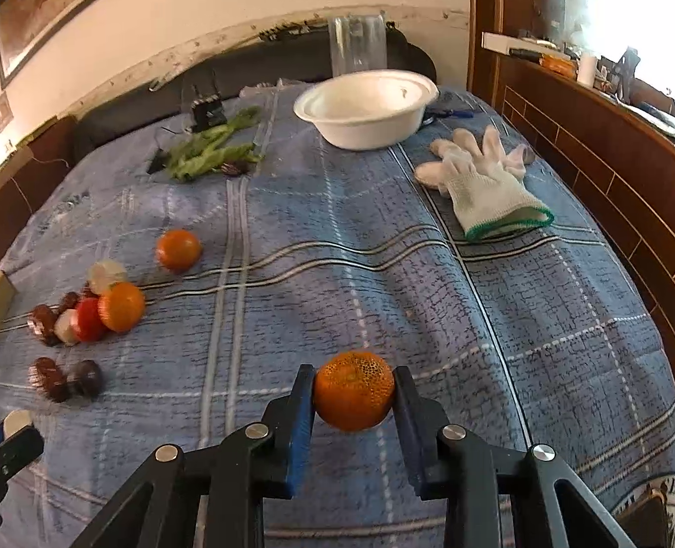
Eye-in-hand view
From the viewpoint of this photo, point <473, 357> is 12 cm away.
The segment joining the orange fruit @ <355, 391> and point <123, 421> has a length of 14 cm.
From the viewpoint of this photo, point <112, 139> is 111 cm away.
